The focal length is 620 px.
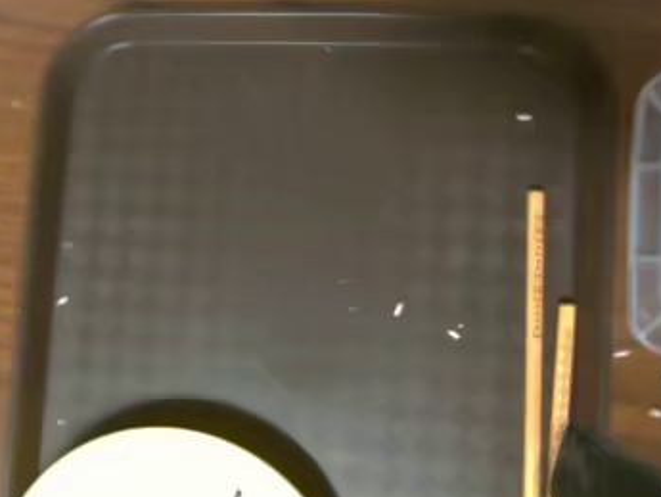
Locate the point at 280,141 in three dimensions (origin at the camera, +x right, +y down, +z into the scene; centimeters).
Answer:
(-2.8, -5.8, 33.9)

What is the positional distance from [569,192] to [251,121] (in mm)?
169

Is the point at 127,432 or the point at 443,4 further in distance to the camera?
the point at 443,4

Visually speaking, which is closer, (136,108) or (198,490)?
(198,490)

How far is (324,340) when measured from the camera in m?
0.329

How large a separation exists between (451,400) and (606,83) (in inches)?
7.07

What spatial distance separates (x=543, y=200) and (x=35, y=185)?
27.8cm

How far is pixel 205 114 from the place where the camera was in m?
0.342

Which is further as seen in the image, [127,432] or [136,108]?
[136,108]

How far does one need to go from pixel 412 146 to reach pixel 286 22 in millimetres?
99

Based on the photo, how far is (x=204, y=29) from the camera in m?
0.345

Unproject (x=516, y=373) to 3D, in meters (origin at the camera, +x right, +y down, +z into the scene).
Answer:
(0.092, 0.063, 0.325)

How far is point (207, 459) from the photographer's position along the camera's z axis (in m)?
0.319

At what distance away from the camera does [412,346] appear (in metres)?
0.328

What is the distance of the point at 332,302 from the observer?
331mm

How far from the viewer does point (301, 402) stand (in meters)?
0.327

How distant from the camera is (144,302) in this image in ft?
1.096

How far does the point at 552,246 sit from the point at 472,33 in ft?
0.390

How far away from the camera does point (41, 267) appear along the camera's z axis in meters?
0.338

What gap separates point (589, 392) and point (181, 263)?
0.218m

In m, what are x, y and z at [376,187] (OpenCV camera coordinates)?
(0.023, -0.032, 0.335)
